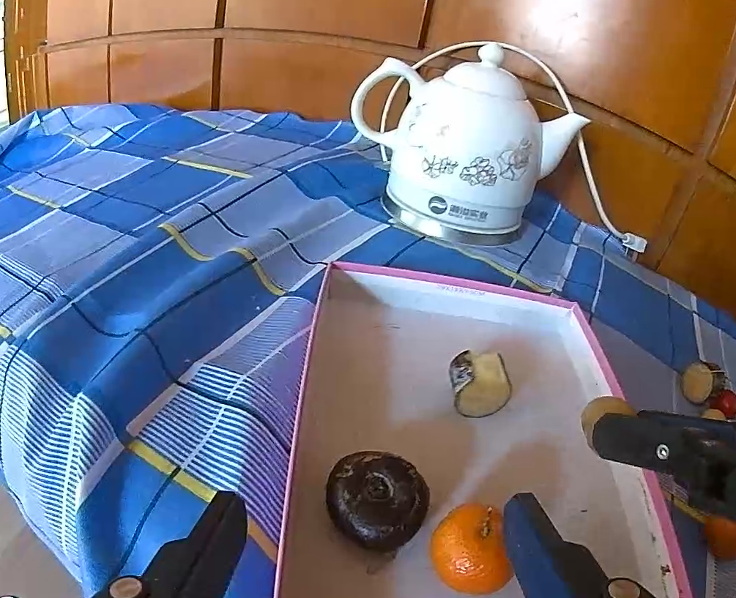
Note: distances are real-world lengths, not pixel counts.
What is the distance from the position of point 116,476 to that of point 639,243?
1.924 ft

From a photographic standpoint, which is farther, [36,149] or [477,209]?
[36,149]

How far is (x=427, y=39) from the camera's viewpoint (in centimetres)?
55.1

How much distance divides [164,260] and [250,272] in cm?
7.6

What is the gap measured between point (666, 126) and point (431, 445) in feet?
1.638

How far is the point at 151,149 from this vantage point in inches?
22.31

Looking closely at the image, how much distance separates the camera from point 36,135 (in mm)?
577

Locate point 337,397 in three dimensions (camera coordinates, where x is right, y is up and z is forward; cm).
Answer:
(-1.7, -5.4, 24.4)

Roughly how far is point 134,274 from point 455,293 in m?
0.237

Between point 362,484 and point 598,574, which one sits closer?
point 598,574

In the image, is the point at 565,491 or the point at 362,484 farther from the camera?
the point at 565,491

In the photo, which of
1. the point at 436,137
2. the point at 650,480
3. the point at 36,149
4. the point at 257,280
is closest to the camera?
the point at 650,480

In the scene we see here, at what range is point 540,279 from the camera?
394 millimetres

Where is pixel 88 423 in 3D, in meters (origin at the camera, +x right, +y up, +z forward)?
(-0.141, -0.056, 0.188)

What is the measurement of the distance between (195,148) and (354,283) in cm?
40.4

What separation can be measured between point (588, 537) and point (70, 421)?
0.914ft

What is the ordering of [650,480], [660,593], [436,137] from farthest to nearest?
1. [436,137]
2. [650,480]
3. [660,593]

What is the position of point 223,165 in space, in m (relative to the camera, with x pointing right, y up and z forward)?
(-0.176, 0.170, 0.522)

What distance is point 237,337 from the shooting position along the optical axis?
281mm

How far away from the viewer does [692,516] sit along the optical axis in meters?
0.208

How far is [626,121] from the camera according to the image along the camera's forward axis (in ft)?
1.538

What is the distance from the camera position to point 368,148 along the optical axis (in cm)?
61.1

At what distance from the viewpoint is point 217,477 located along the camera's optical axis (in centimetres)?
19.1
